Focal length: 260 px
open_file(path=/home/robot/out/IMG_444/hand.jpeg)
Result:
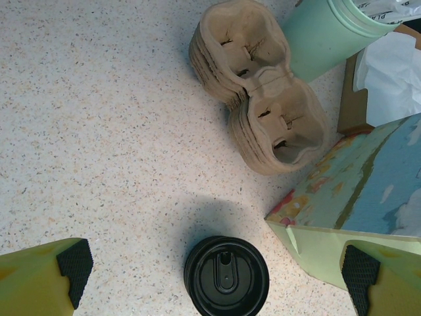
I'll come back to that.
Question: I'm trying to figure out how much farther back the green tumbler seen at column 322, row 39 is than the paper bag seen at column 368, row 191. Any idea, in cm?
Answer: 7.7 centimeters

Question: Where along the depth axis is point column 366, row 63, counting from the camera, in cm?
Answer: 42.3 centimeters

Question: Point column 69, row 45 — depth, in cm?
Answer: 33.0 centimeters

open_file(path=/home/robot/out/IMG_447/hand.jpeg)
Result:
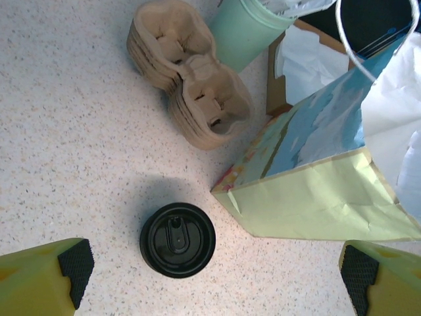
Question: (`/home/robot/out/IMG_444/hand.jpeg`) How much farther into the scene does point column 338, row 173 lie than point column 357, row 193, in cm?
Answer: 7.0 centimeters

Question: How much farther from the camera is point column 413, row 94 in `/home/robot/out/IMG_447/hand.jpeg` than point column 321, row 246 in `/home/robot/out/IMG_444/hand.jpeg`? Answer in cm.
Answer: 5.9 centimeters

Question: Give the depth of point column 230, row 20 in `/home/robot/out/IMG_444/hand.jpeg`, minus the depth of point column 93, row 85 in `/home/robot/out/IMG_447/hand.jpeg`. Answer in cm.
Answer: -6.3 centimeters

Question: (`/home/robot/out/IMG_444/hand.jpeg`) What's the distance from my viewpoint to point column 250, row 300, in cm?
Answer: 28.6 centimeters

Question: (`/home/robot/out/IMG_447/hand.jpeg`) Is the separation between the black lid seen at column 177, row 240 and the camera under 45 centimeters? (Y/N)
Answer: Y

